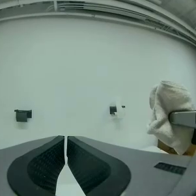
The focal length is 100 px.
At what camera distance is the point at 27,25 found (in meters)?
1.02

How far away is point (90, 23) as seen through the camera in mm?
1375

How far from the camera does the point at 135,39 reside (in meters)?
1.65

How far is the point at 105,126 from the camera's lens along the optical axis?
4.516 feet

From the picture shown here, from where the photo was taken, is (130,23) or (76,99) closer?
(76,99)

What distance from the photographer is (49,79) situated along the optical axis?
1.14m

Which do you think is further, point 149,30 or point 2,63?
point 149,30

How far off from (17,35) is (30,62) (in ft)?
1.88

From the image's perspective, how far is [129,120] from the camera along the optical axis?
151.6 centimetres

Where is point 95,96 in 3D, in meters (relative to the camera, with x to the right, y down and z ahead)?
(-0.033, -0.017, 1.336)

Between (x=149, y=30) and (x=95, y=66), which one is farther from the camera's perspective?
(x=149, y=30)

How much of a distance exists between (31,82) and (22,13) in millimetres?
1315

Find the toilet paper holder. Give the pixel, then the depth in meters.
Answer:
(114, 109), 1.340 meters

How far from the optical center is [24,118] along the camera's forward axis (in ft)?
3.01

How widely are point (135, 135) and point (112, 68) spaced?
3.492 ft

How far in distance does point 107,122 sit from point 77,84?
0.66 meters

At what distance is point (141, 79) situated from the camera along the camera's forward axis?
5.298 ft

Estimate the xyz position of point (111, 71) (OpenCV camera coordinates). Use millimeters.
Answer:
(196, -370, 1433)
